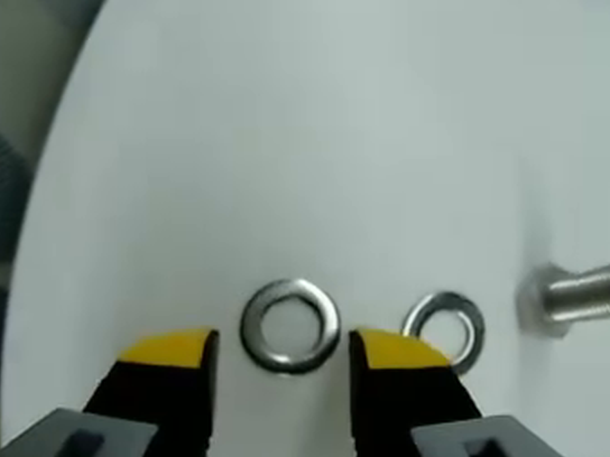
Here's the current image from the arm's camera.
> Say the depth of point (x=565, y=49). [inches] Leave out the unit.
7.2
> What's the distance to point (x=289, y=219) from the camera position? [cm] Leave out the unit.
14.5
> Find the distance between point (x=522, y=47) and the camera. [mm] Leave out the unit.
178
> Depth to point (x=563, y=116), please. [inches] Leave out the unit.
6.7
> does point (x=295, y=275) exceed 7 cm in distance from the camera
yes
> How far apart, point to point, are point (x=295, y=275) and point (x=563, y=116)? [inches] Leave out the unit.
6.5
